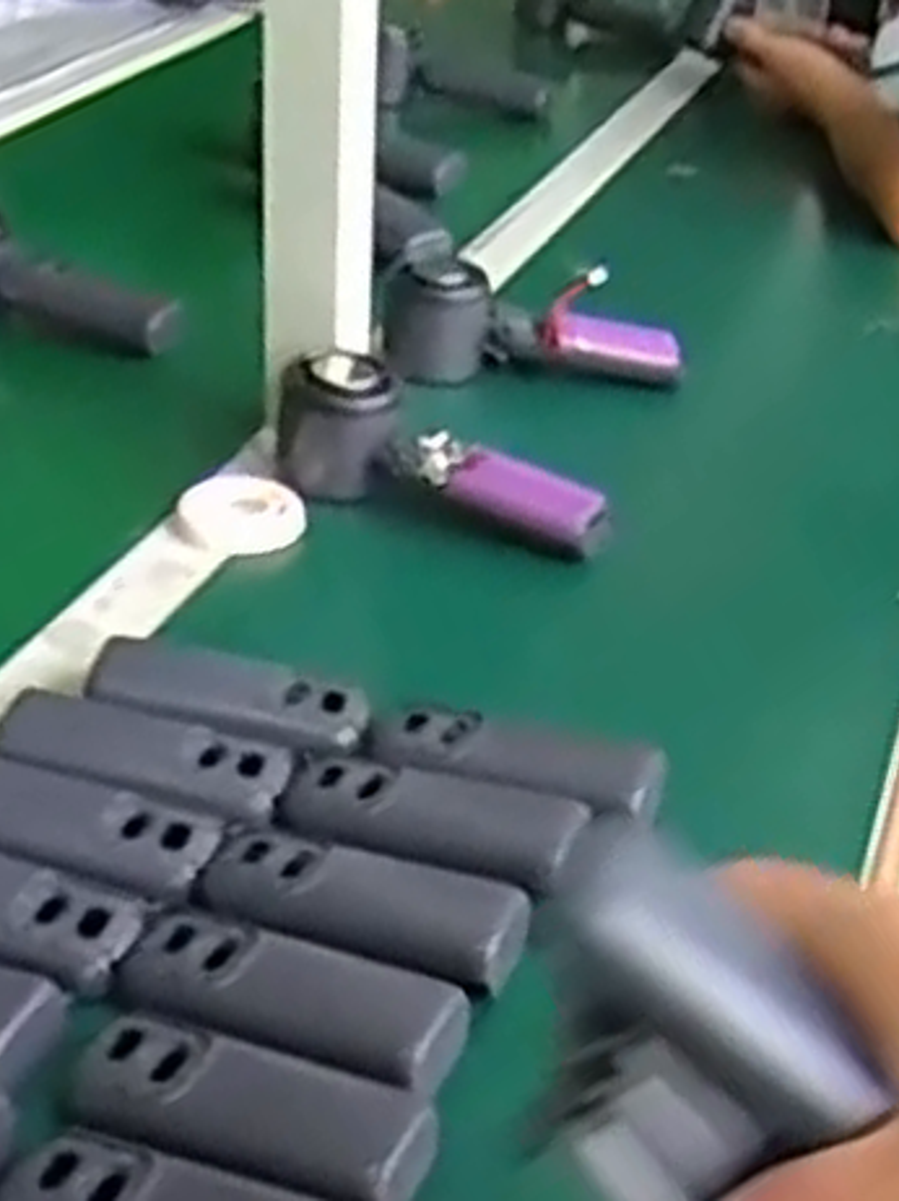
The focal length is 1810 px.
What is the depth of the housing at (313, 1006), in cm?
54.2
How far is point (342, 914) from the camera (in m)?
0.571
